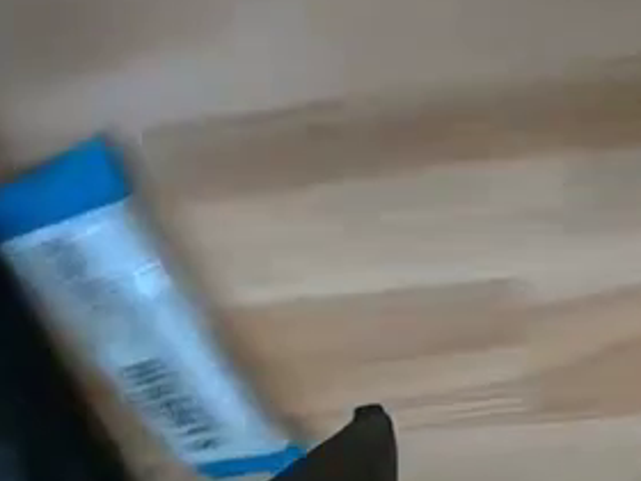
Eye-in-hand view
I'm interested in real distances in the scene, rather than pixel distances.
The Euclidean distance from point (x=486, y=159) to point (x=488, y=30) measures 2.5 cm.
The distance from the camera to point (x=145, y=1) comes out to 15.0 cm.
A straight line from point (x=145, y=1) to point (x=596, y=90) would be 8.6 cm long.
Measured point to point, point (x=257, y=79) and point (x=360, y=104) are 2.1 cm apart.
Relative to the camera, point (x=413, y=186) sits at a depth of 15.6 cm.
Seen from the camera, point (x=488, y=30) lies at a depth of 13.6 cm.
